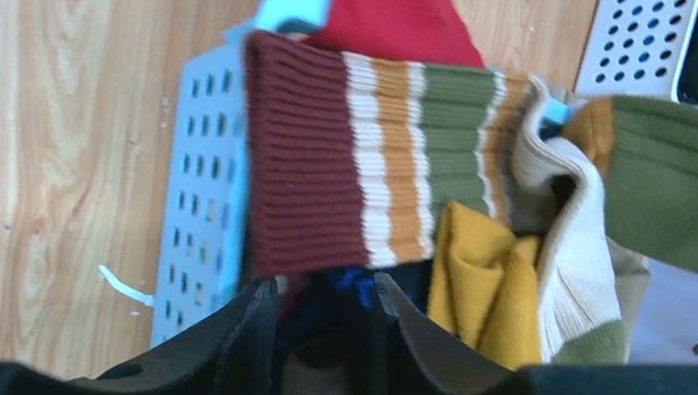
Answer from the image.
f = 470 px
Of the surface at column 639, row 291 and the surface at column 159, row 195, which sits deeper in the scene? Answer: The more distant is the surface at column 639, row 291.
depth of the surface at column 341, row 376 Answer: 14 centimeters, roughly.
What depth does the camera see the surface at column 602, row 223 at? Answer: The surface at column 602, row 223 sits about 23 centimeters away.
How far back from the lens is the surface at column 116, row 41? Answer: 19 centimeters or so.
